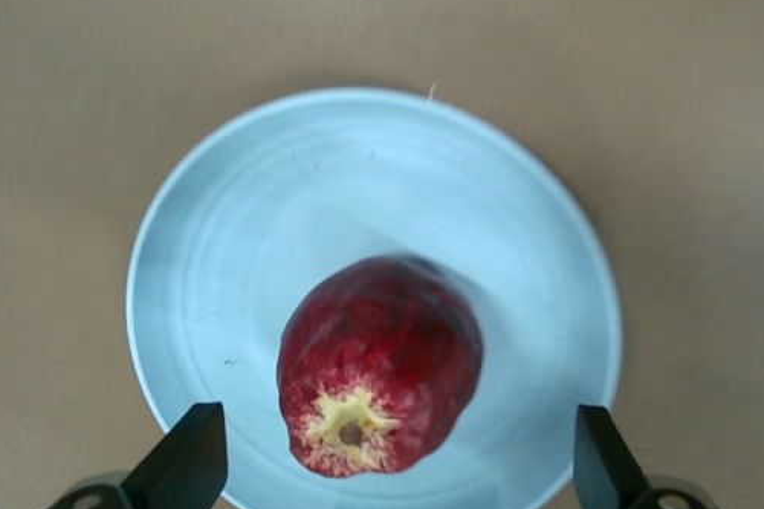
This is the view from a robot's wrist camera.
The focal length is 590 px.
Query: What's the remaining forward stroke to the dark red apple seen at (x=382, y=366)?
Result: ~11 millimetres
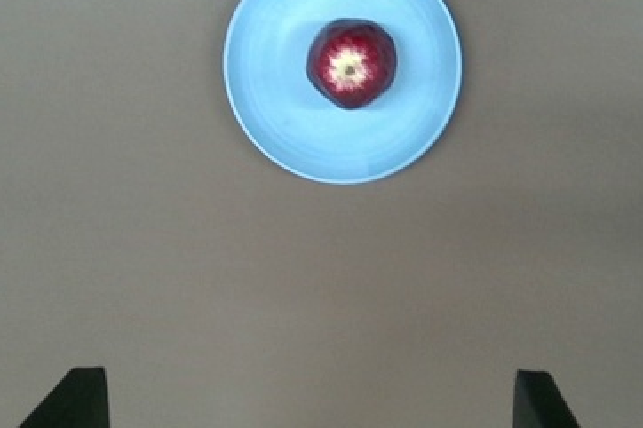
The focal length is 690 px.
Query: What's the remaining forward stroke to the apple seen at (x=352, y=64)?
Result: ~361 millimetres
